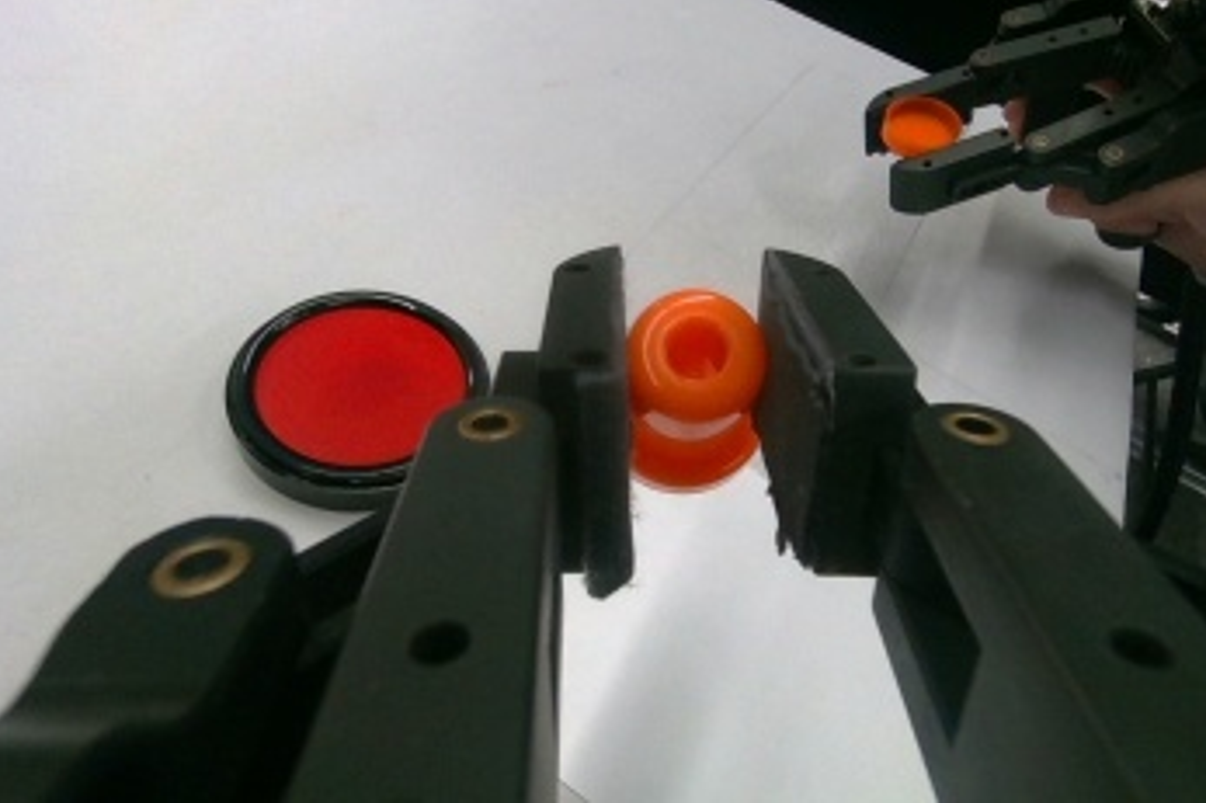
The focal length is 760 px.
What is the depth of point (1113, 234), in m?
0.322
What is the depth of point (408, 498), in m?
0.065
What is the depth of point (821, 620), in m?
0.210
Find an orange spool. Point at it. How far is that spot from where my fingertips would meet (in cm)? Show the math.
Where the fingertips would meet: at (673, 353), depth ≈ 10.8 cm
Orange spool: at (696, 349), depth ≈ 10.6 cm
Ahead = object depth - fingertip depth = 10.6 - 10.8 = -0.2 cm
Right of the fingertips ≈ 0.3 cm
Down from the fingertips ≈ -0.1 cm
Total distance = √(ahead² + right² + down²) = √((-0.2)² + 0.3² + (-0.1)²) = 0.4 cm
